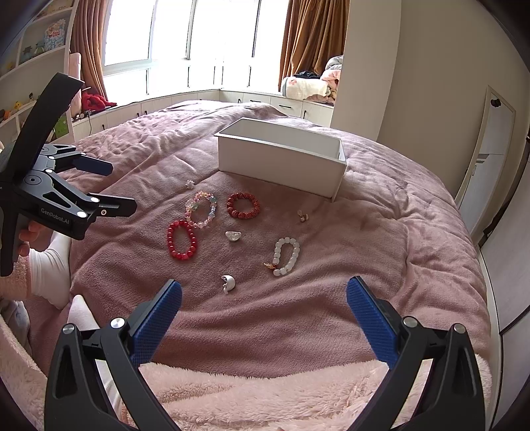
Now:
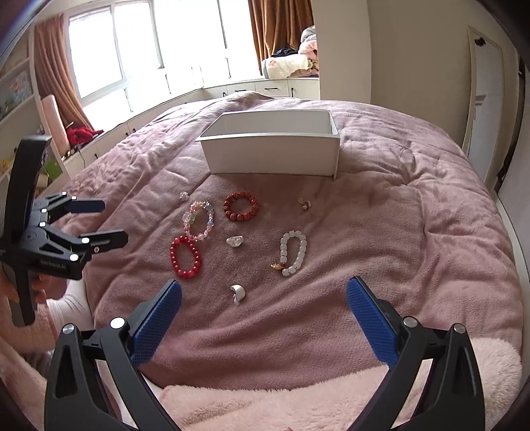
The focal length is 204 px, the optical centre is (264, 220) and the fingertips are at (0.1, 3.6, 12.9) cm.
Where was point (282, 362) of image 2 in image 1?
[264, 353]
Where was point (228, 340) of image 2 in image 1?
[213, 325]
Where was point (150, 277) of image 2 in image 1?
[142, 251]
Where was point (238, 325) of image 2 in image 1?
[225, 312]
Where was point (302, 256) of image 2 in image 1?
[293, 261]
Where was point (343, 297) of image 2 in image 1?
[328, 302]
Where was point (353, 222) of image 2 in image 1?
[344, 241]
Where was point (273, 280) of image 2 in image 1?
[263, 278]
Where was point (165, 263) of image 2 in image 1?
[160, 241]
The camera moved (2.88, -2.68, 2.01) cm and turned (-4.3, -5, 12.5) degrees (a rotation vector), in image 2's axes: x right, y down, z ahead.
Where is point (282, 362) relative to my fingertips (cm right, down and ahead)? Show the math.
In image 1: (264, 353)
Lens distortion: too large to triangulate
Depth by eye ~ 19.0 cm
Right of the camera ~ 1.9 cm
Down from the camera ~ 16.0 cm
Offset = (right, down, depth) - fingertips = (1.9, 16.0, 19.0) - (0.1, 3.6, 12.9) = (1.8, 12.4, 6.1) cm
Between the fingers? no
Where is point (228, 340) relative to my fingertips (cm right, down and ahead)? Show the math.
In image 1: (213, 325)
Lens distortion: too large to triangulate
Depth by eye ~ 21.7 cm
Right of the camera ~ -4.5 cm
Down from the camera ~ 14.7 cm
Offset = (right, down, depth) - fingertips = (-4.5, 14.7, 21.7) - (0.1, 3.6, 12.9) = (-4.6, 11.1, 8.8) cm
Between the fingers? no
